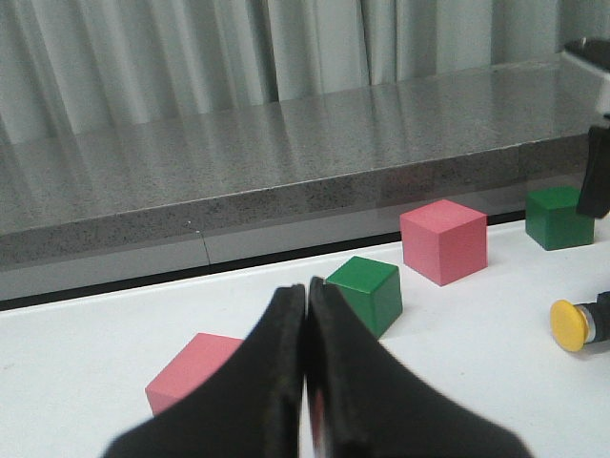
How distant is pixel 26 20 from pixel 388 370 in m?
1.238

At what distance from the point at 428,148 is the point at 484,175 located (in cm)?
7.2

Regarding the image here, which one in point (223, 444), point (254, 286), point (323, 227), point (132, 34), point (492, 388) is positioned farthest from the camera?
point (132, 34)

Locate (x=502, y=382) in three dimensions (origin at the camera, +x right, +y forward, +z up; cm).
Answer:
(14.5, 34.8, -12.8)

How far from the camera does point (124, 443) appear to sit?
5.8 centimetres

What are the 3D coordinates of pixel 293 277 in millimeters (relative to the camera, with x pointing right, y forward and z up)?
(-14, 530, -79)

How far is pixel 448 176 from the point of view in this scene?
0.537 metres

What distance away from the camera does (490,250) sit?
1.695 feet

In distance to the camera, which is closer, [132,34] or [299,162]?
[299,162]

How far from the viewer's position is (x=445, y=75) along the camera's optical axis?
1.095m

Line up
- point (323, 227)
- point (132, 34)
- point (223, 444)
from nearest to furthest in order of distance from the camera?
point (223, 444) → point (323, 227) → point (132, 34)

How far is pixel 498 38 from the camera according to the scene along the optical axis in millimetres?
1156

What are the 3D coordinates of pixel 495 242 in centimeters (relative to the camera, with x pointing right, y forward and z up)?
(21.3, 53.0, -3.9)

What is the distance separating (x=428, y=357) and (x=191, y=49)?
91.2cm

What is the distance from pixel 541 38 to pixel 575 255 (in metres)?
0.866

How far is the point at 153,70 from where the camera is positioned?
109.9cm

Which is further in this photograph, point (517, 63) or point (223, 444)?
point (517, 63)

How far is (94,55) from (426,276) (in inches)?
37.51

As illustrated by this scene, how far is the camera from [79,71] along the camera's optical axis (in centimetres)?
107.4

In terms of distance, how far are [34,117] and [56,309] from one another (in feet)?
2.431

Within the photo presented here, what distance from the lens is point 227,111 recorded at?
1122 mm

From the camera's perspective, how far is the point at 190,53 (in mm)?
1073

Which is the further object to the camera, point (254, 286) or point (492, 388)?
point (254, 286)
